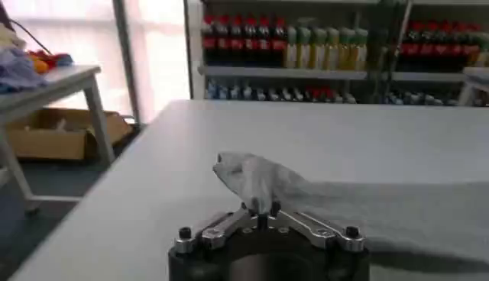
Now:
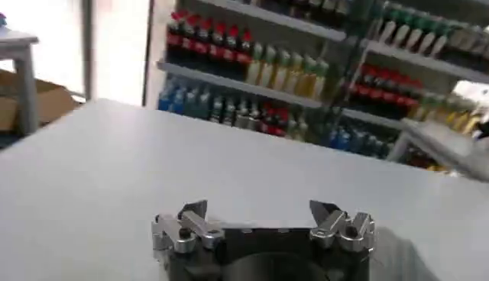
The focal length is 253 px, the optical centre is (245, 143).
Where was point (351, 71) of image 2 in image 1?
[395, 32]
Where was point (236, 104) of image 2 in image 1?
[278, 92]
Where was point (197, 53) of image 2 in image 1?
[234, 51]
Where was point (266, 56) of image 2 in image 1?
[301, 37]
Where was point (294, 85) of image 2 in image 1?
[335, 60]
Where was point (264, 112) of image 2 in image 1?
[308, 95]
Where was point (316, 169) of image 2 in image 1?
[398, 125]
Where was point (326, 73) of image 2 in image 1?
[367, 41]
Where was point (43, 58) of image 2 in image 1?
hidden
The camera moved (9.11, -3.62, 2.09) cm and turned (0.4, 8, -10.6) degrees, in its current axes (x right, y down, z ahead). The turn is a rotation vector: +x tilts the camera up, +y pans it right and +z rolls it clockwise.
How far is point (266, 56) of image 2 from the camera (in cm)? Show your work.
Match in image 1: (301, 37)
Lens distortion: small
With the camera's turn undone = (301, 37) rotated by (-0.4, -8, 10.6) degrees = (283, 50)
Disparity in x = 283 - 266 = 17 px
Pixels from centre = 283 - 245 = 38 px
Depth = (focal length * move right - pixels from centre * move ahead) / disparity = (253 * 9.11 - 38 * 2.09) / 17 = (2304.83 - 79.42) / 17 = 2225.41 / 17 = 130.9 cm
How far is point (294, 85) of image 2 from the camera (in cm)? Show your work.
Match in image 1: (335, 60)
Lens distortion: small
With the camera's turn undone = (335, 60) rotated by (-0.4, -8, 10.6) degrees = (310, 79)
Disparity in x = 310 - 294 = 16 px
Pixels from centre = 310 - 245 = 65 px
Depth = (focal length * move right - pixels from centre * move ahead) / disparity = (253 * 9.11 - 65 * 2.09) / 16 = (2304.83 - 135.85) / 16 = 2168.98 / 16 = 135.6 cm
